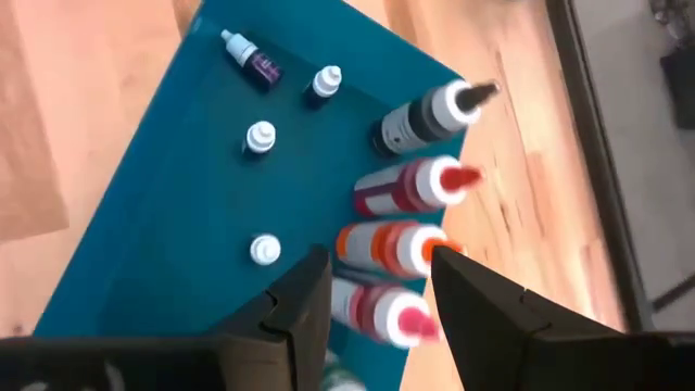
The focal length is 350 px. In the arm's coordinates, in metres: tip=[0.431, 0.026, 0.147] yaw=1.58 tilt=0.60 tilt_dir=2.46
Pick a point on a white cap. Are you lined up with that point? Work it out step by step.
White cap: pixel (266, 243)
Spot straight below the gripper: (280, 242)
Offset right in the picture: about -0.010 m
Offset up in the picture: about -0.001 m
Picture right, in the arm's axes = (cos(yaw), sin(yaw)) = (cos(1.58), sin(1.58)) = (-0.009, 1.000)
Picture up, in the arm's axes = (-sin(yaw), cos(yaw)) = (-1.000, -0.009)
Move = offset right * picture right + offset up * picture up = -0.010 * (-0.009, 1.000) + (-0.001) * (-1.000, -0.009) = (0.001, -0.010) m
New position = tip + move = (0.431, 0.026) + (0.001, -0.010) = (0.432, 0.016) m
Distance to move = sqrt(0.001^2 + (-0.010)^2) = 0.010 m
Lined up (within 0.02 m)? 0.010 < 0.02, so yes
